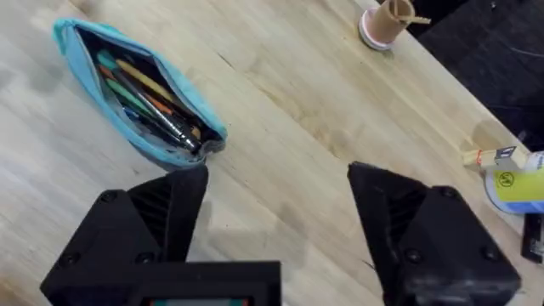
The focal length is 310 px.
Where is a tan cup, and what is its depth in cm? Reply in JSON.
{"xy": [387, 19], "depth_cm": 52.1}
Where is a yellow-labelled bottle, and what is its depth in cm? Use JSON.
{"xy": [514, 182], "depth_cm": 54.6}
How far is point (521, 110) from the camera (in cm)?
195.2
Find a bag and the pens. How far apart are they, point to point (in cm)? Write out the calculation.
Bag: at (81, 42), depth ≈ 33.5 cm
Pens: at (151, 101), depth ≈ 39.8 cm
Gap across the image ≈ 7.4 cm
Depth gap = 39.8 − 33.5 = 6.3 cm
Total distance = √(gap across the image² + depth gap²) = √(7.4² + 6.3²) = 9.7 cm
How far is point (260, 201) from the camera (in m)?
0.46
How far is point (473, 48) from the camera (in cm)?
194.0
